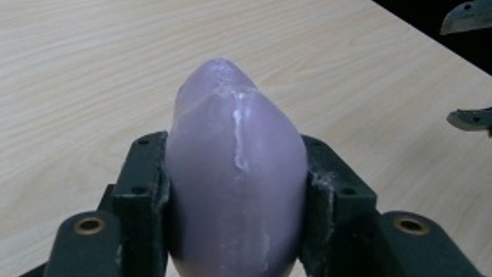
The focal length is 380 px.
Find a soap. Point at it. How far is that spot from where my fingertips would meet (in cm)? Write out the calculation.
Where the fingertips would meet: pixel (228, 162), depth ≈ 11.4 cm
Soap: pixel (235, 151), depth ≈ 7.4 cm
Forward = object depth - fingertip depth = 7.4 - 11.4 = -4.0 cm
Right of the fingertips ≈ -0.2 cm
Down from the fingertips ≈ -0.5 cm
Straight-line distance = sqrt(forward^2 + right^2 + down^2) = sqrt((-4.0)^2 + (-0.2)^2 + (-0.5)^2) = 4.0 cm
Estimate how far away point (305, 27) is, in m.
0.431
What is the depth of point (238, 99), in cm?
7.9
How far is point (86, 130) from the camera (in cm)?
26.5
